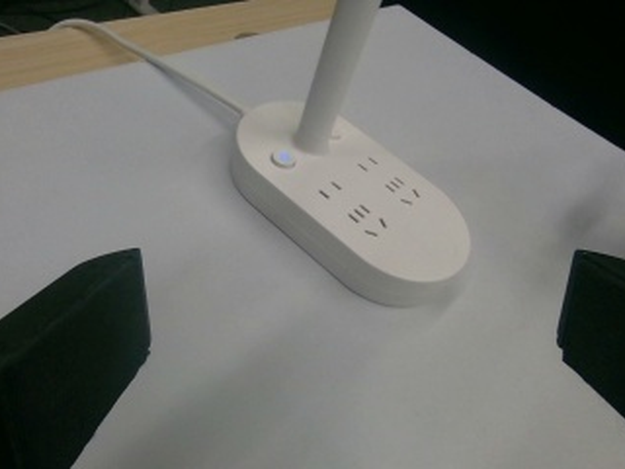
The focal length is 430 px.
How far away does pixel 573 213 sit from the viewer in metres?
0.386

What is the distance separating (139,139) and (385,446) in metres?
0.248

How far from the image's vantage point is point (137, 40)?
40.6cm

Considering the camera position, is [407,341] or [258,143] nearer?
[407,341]

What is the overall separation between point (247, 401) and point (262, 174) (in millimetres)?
131

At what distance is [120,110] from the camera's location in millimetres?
308

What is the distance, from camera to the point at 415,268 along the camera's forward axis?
248 mm

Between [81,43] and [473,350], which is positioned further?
[81,43]

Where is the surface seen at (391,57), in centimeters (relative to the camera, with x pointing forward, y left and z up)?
(47.8, -8.9, 20.0)

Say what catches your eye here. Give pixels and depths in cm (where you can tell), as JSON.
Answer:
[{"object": "white cord", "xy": [186, 79]}, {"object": "small button", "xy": [284, 157], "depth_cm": 27.5}]

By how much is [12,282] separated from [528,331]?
0.307 meters

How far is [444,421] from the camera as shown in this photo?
0.228 metres

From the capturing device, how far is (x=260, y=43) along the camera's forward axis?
1.376ft

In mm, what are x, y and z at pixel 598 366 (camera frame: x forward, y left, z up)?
(78, -53, -24)

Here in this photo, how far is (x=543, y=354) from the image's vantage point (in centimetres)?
27.5

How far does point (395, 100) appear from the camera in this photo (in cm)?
42.3

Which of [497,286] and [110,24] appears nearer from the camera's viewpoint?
[497,286]

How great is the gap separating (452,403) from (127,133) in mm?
271
